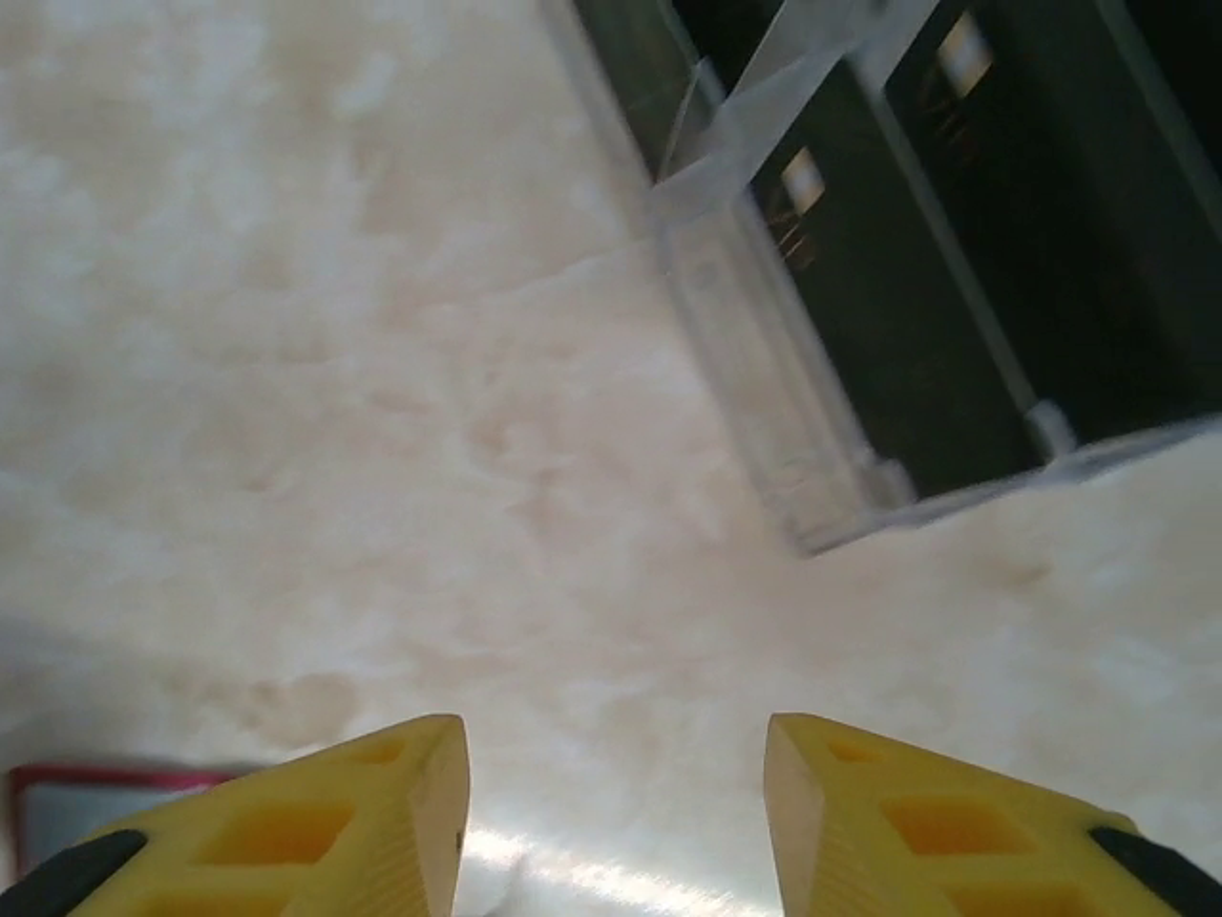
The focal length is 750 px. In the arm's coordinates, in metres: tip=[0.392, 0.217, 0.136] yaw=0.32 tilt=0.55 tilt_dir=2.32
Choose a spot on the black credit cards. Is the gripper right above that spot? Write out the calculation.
Black credit cards: at (898, 287)
Going straight down, the gripper lands at: (718, 608)
Offset right in the picture: about 0.042 m
Offset up in the picture: about 0.072 m
Picture right, in the arm's axes = (cos(yaw), sin(yaw)) = (cos(0.32), sin(0.32)) = (0.949, 0.315)
Picture up, in the arm's axes = (-sin(yaw), cos(yaw)) = (-0.315, 0.949)
Move = offset right * picture right + offset up * picture up = 0.042 * (0.949, 0.315) + 0.072 * (-0.315, 0.949) = (0.017, 0.082) m
Target = tip + move = (0.392, 0.217) + (0.017, 0.082) = (0.409, 0.299) m
Length of the move = sqrt(0.017^2 + 0.082^2) = 0.084 m
Lined up (within 0.02 m)? 0.084 >= 0.02, so no
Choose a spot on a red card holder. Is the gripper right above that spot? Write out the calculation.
Red card holder: at (96, 780)
Going straight down, the gripper lands at: (718, 608)
Offset right in the picture: about -0.216 m
Offset up in the picture: about -0.067 m
Picture right, in the arm's axes = (cos(yaw), sin(yaw)) = (cos(0.32), sin(0.32)) = (0.949, 0.315)
Picture up, in the arm's axes = (-sin(yaw), cos(yaw)) = (-0.315, 0.949)
Move = offset right * picture right + offset up * picture up = -0.216 * (0.949, 0.315) + (-0.067) * (-0.315, 0.949) = (-0.184, -0.132) m
Target = tip + move = (0.392, 0.217) + (-0.184, -0.132) = (0.208, 0.085) m
Length of the move = sqrt((-0.184)^2 + (-0.132)^2) = 0.226 m
Lined up (within 0.02 m)? 0.226 >= 0.02, so no
